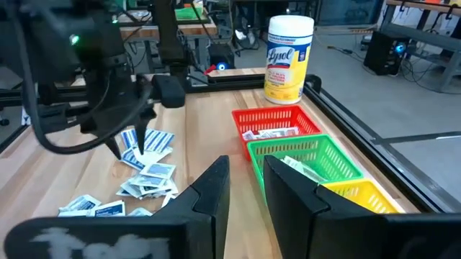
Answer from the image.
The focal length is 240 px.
Horizontal move in the image needed to bring the yellow bin located at <359, 191> to the red bin located at <277, 117>: left.
the yellow bin located at <359, 191> is the destination; in depth from the camera, the red bin located at <277, 117> goes closer
The sideways direction that takes the gripper toward the green bin located at <314, 150> is right.
